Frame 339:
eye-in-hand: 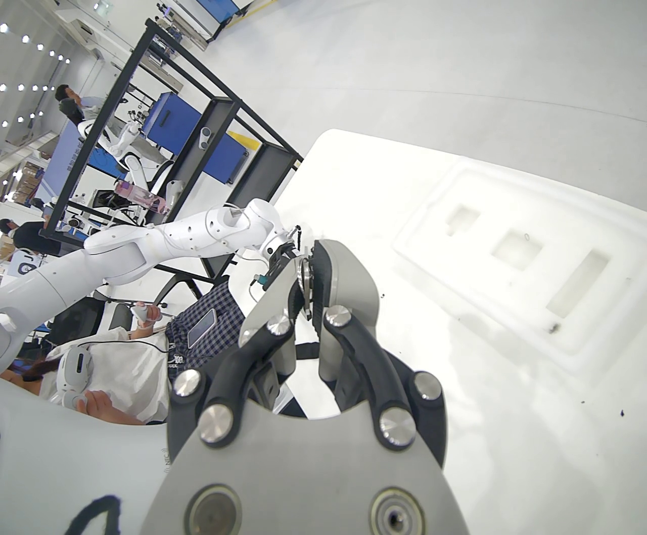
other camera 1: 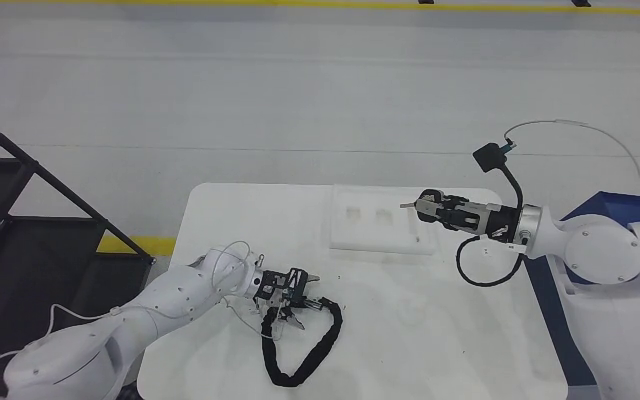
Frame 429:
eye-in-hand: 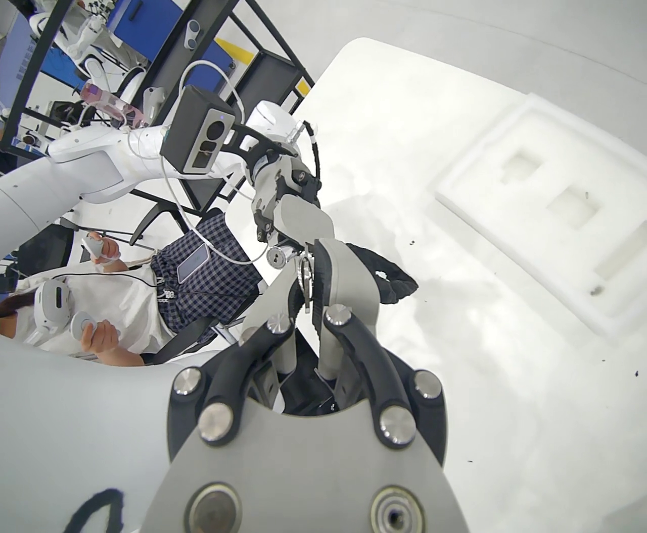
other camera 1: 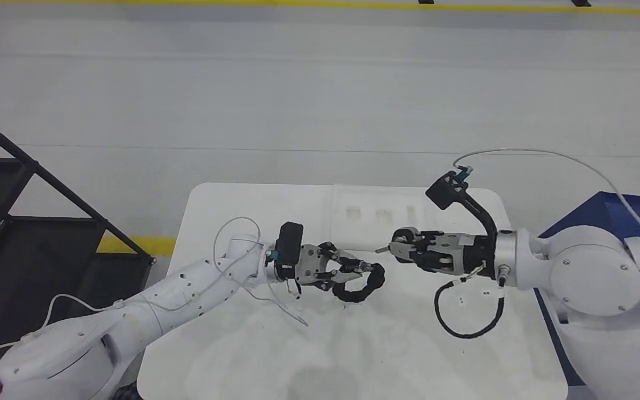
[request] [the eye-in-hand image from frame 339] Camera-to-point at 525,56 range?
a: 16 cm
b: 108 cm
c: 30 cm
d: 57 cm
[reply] b
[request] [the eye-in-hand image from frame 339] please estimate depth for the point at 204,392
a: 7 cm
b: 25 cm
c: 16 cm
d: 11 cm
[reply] a
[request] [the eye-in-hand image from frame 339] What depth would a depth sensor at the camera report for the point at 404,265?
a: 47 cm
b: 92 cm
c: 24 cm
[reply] a
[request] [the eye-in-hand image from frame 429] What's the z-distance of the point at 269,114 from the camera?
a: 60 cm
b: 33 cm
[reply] b
